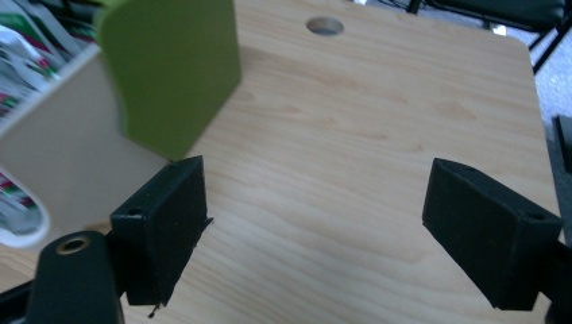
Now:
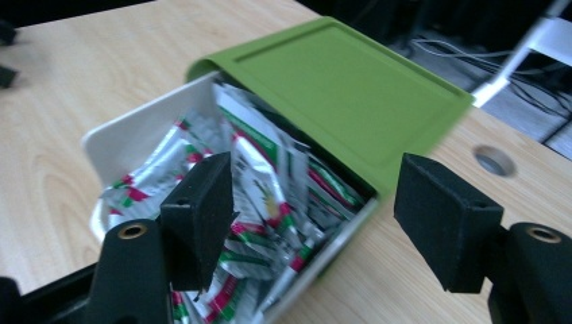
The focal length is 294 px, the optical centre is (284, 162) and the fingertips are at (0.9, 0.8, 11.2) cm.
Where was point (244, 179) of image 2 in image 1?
[17, 69]
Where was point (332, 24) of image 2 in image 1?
out of view
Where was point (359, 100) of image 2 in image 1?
out of view
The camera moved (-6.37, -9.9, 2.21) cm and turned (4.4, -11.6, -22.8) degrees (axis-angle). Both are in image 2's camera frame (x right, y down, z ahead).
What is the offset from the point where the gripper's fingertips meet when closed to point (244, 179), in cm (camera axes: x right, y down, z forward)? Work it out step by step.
In image 1: (17, 69)
Lens distortion: small
With the camera's turn undone = (17, 69) rotated by (-4.4, 11.6, 22.8) degrees = (156, 33)
Shift in y = 33 − 179 = -146 px
Pixels from centre = 33 − 162 = -129 px
Depth = (focal length × move down − pixels from centre × move ahead) ÷ shift = (294 × (-9.9) − (-129) × 2.21) ÷ (-146) = (-2910.6 − (-285.09)) ÷ (-146) = -2625.51 ÷ (-146) = 18.0 cm
Right of the camera = (x − centre x) × depth ÷ focal length = (244 − 284) × 18.0 ÷ 294 = -2.4 cm
Down from the camera = (y − centre y) × depth ÷ focal length = (179 − 162) × 18.0 ÷ 294 = 1.0 cm
From the fingertips = (right, down, depth) − fingertips = (-2.4, 1.0, 18.0) − (0.9, 0.8, 11.2) = (-3.3, 0.2, 6.8) cm
Between the fingers? no
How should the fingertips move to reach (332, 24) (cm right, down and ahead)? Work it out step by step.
In image 1: out of view, so can't triangulate
Estimated depth ≈ 24.3 cm
Right of the camera = (x − centre x) × depth ÷ focal length = (332 − 284) × 24.3 ÷ 294 = 4.0 cm
Down from the camera = (y − centre y) × depth ÷ focal length = (24 − 162) × 24.3 ÷ 294 = -11.4 cm
From the fingertips = (right, down, depth) − fingertips = (4.0, -11.4, 24.3) − (0.9, 0.8, 11.2) = (3.1, -12.2, 13.1) cm
Between the fingers? no
